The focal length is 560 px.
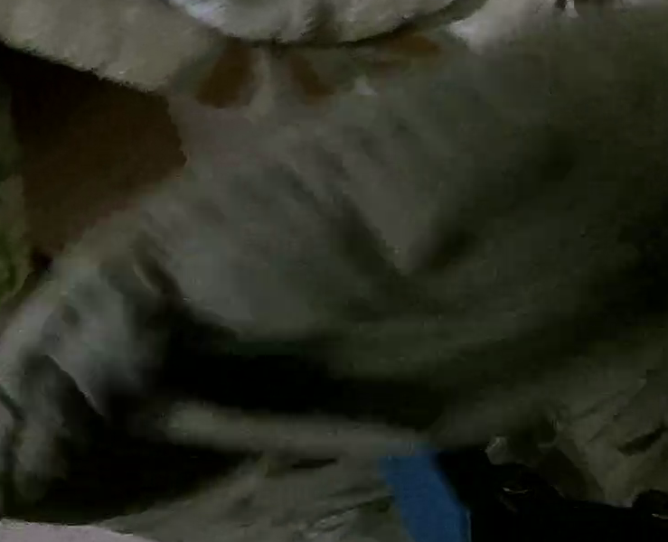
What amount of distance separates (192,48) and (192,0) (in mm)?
16

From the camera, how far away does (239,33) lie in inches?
6.68

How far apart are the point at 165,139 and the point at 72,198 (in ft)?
0.180

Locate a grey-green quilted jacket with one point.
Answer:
[424, 254]

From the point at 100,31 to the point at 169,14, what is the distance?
0.023 m

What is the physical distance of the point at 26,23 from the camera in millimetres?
128

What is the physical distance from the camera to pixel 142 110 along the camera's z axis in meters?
0.211

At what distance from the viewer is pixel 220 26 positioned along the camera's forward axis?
164 millimetres

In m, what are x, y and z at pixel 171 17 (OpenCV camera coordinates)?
(-0.048, -0.079, 0.155)

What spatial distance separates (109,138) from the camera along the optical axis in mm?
216

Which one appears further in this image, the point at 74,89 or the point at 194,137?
the point at 194,137

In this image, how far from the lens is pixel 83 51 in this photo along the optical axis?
143 mm

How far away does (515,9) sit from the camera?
0.236 metres

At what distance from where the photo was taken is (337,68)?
7.90 inches

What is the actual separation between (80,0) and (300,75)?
8.4 cm

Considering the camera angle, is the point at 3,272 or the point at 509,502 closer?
the point at 509,502

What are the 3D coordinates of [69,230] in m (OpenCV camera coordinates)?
(-0.129, -0.019, 0.250)
